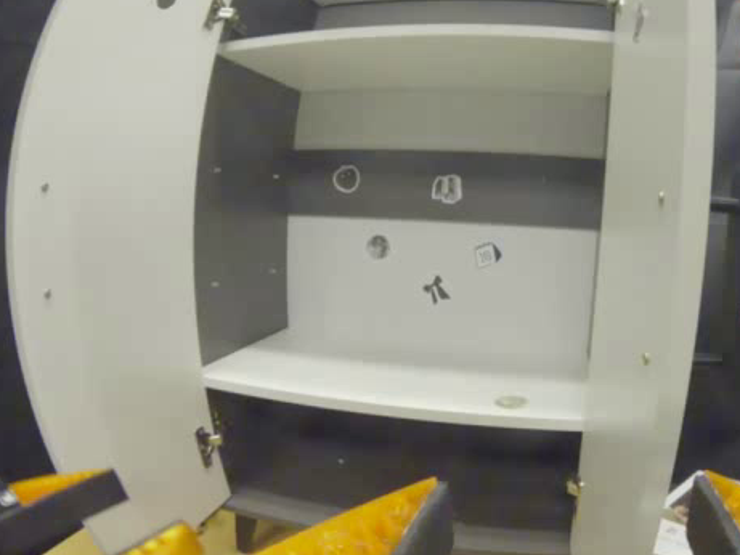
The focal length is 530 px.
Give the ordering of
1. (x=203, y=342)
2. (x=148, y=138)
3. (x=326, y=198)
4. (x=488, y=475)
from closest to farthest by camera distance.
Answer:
1. (x=148, y=138)
2. (x=203, y=342)
3. (x=488, y=475)
4. (x=326, y=198)

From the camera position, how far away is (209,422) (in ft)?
2.08

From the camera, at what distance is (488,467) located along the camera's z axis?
744 millimetres

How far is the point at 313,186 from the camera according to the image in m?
0.84

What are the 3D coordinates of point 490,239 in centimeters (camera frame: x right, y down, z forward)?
(17.6, -6.4, 74.3)

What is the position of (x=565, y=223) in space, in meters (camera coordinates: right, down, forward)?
(0.279, -0.090, 0.699)

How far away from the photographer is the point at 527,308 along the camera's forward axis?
737 millimetres

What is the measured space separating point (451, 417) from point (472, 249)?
12.55 inches

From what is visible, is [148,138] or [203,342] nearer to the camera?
[148,138]

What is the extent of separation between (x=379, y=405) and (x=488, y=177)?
1.323ft

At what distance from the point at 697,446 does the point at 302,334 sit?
886 millimetres

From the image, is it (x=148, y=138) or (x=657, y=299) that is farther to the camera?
(x=148, y=138)

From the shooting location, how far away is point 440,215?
0.77 metres

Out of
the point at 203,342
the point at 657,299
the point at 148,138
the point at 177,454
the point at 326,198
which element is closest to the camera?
the point at 657,299

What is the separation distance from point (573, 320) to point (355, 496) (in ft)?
1.44

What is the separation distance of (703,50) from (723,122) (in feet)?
2.92

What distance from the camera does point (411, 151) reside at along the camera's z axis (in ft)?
2.52

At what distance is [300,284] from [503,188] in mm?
379

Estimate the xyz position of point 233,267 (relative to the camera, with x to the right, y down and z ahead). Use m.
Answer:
(-0.192, -0.016, 0.697)

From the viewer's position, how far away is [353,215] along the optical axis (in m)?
0.82

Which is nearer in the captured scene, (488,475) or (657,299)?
(657,299)

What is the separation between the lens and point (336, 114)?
804mm

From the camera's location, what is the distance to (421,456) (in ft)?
2.61
